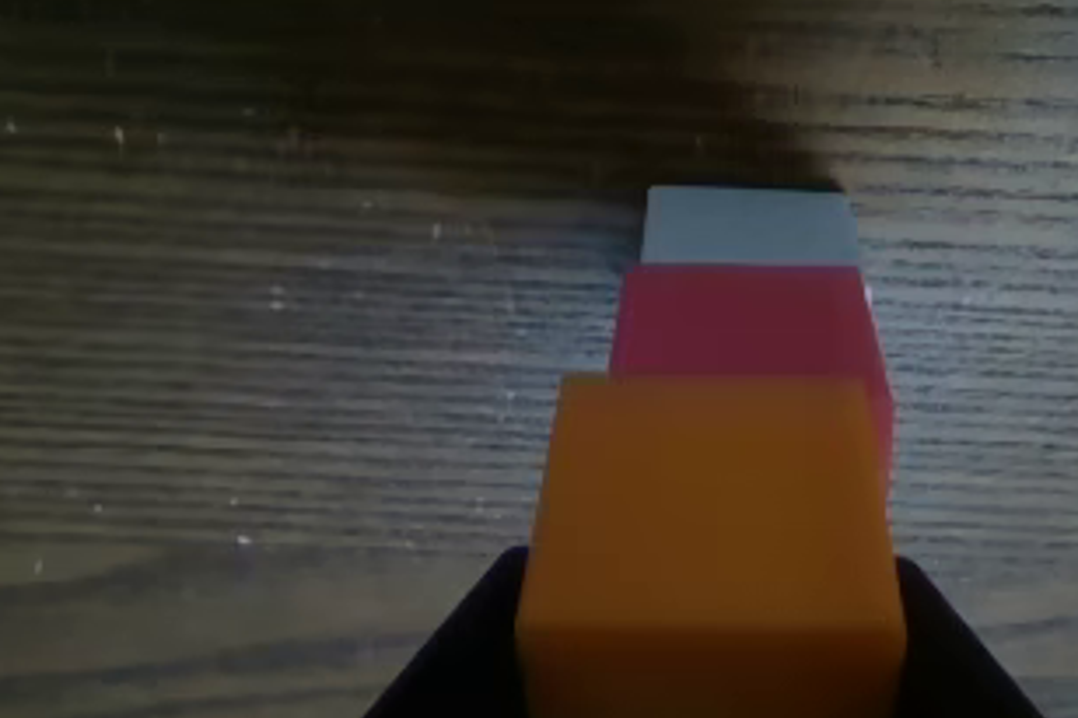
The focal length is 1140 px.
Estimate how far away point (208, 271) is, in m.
0.155
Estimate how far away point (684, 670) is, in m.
0.074
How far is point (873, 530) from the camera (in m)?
0.080
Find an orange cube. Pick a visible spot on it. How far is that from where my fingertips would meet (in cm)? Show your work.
Where the fingertips would meet: at (695, 626), depth ~ 9.6 cm
Orange cube: at (712, 607), depth ~ 7.4 cm
Forward = object depth - fingertip depth = 7.4 - 9.6 = -2.2 cm
Right of the fingertips ~ 0.1 cm
Down from the fingertips ~ -0.9 cm
Straight-line distance = sqrt(forward**2 + right**2 + down**2) = sqrt((-2.2)**2 + 0.1**2 + (-0.9)**2) = 2.4 cm
